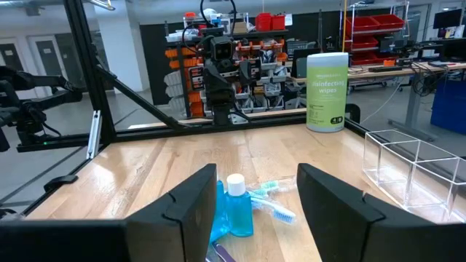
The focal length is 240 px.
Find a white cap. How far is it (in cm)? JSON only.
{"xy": [235, 179], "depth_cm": 30.1}
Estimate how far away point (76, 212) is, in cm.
41.1
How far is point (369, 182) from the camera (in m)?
0.423
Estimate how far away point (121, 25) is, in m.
4.845
